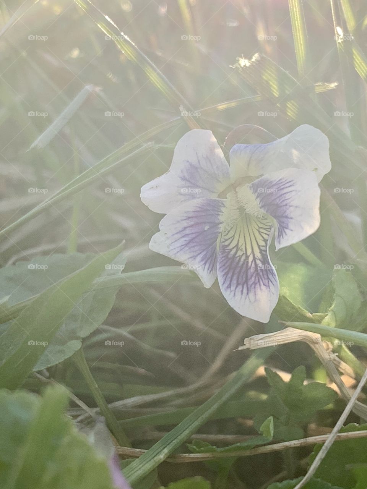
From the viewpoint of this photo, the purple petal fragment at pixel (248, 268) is 3.3 inches away.
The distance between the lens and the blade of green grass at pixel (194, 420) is 3.3 inches.
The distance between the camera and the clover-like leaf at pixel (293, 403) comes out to 3.2 inches.
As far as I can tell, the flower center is 3.3 inches from the camera.
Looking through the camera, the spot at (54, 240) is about 3.5 inches away.
